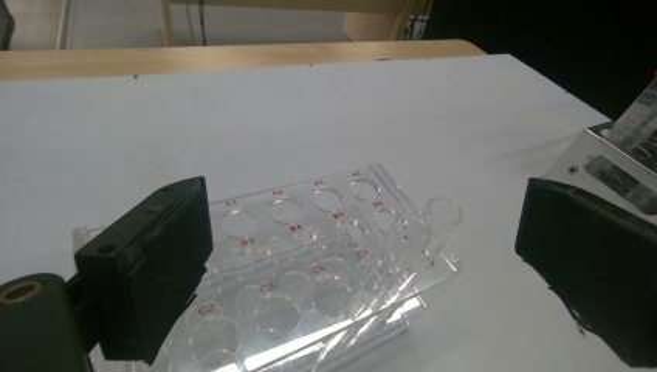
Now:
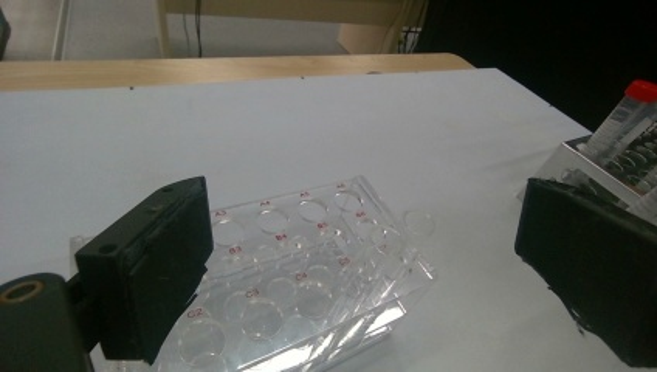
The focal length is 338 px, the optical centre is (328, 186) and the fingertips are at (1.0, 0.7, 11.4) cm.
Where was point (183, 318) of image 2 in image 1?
[193, 315]
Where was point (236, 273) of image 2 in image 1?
[248, 266]
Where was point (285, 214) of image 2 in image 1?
[299, 204]
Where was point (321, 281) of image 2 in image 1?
[338, 274]
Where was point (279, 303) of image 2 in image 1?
[295, 297]
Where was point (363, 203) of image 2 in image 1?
[380, 192]
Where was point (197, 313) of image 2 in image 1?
[209, 309]
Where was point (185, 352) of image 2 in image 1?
[196, 350]
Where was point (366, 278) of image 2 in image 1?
[386, 270]
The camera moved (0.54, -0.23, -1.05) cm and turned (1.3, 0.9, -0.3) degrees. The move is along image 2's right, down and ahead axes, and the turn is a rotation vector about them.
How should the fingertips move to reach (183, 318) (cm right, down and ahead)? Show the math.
In image 1: (193, 315)
Lens distortion: small
With the camera's turn undone = (193, 315) rotated by (-1.3, -0.9, 0.3) degrees = (185, 324)
Shift in y = 324 - 318 = 6 px, too small to triangulate
Depth by eye: about 13.5 cm
Right of the camera = (x - centre x) * depth / focal length = (183 - 328) * 13.5 / 338 = -5.8 cm
Down from the camera = (y - centre y) * depth / focal length = (318 - 186) * 13.5 / 338 = 5.3 cm
Offset = (right, down, depth) - fingertips = (-5.8, 5.3, 13.5) - (1.0, 0.7, 11.4) = (-6.8, 4.6, 2.1) cm
If I closed now, would that point be between the fingertips? no
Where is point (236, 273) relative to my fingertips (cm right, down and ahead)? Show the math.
In image 1: (248, 266)
Lens distortion: small
With the camera's turn undone = (248, 266) rotated by (-1.3, -0.9, 0.3) degrees = (241, 274)
Shift in x = 241 - 236 = 5 px, too small to triangulate
Depth by eye: about 15.4 cm
Right of the camera = (x - centre x) * depth / focal length = (236 - 328) * 15.4 / 338 = -4.2 cm
Down from the camera = (y - centre y) * depth / focal length = (273 - 186) * 15.4 / 338 = 4.0 cm
Offset = (right, down, depth) - fingertips = (-4.2, 4.0, 15.4) - (1.0, 0.7, 11.4) = (-5.2, 3.3, 4.0) cm
If I closed now, would that point be between the fingertips? no
